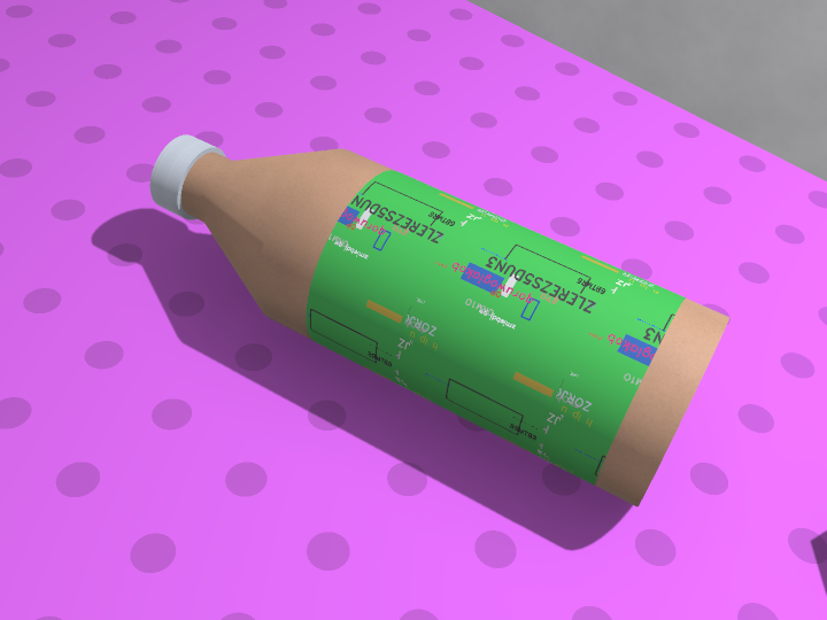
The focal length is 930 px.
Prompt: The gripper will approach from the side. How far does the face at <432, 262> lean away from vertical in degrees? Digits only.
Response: 62

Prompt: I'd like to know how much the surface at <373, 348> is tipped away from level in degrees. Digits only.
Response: 89

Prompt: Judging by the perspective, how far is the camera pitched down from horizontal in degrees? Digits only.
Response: 45

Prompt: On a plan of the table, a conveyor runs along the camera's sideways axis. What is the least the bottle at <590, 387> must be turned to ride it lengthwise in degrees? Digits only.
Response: 30

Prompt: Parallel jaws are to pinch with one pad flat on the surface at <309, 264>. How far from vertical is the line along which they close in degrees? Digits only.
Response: 59

